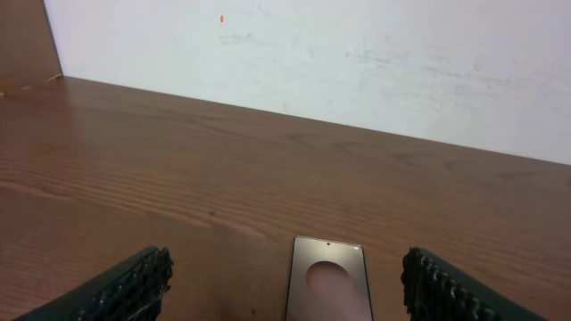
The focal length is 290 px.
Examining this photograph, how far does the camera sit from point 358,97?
0.585 m

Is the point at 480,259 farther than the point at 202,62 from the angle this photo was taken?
No

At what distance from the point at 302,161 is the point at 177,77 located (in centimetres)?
33.2

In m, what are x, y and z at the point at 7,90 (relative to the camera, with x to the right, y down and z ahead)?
(-0.500, -0.125, 0.512)

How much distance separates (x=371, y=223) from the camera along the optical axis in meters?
0.366

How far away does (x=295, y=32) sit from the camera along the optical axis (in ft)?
1.752

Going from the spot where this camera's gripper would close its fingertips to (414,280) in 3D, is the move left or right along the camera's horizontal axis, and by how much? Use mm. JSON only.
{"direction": "right", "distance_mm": 43}

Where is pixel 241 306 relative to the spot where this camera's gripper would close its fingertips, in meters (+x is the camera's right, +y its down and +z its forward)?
(-0.040, 0.093, 0.156)

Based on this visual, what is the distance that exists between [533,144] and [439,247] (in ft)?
1.458

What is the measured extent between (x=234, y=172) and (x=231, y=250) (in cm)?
13.9

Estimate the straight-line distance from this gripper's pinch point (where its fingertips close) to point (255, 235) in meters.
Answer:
0.234

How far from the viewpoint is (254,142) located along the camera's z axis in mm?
497

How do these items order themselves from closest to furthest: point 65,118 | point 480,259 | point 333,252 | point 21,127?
1. point 333,252
2. point 480,259
3. point 21,127
4. point 65,118

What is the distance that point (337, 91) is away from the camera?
0.582m

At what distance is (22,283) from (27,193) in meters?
0.128

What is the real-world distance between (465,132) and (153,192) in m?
0.600

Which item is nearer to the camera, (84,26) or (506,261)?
(506,261)

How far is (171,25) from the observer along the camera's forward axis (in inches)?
21.59

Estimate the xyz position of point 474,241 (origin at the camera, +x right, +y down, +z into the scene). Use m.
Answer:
(0.237, 0.102, 0.365)

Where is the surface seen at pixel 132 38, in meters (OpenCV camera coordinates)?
(-0.307, -0.241, 0.567)

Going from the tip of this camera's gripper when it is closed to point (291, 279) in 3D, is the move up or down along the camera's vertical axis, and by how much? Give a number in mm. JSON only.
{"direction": "down", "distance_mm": 81}

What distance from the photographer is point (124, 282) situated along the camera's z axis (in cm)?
7.5

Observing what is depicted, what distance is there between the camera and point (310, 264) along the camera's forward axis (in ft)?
0.970

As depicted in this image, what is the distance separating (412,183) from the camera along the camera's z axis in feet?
1.512

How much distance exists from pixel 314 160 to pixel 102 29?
19.35 inches

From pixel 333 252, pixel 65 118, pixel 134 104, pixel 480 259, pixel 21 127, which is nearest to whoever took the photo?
pixel 333 252

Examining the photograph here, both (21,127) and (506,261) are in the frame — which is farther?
(21,127)
